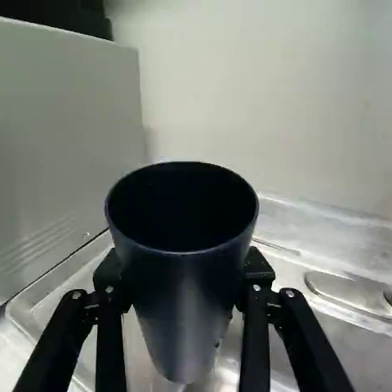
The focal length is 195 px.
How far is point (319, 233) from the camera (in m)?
0.359
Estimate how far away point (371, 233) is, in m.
0.323
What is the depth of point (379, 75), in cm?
25.7
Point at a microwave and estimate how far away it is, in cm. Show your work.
Location: (18, 163)
Endpoints: (29, 23), (29, 282)
Apparent size = 282 − 23 = 259 px
Real size ≈ 30.1 cm
Depth = focal length × real size / apparent size = 195 × 30.1 / 259 = 22.7 cm
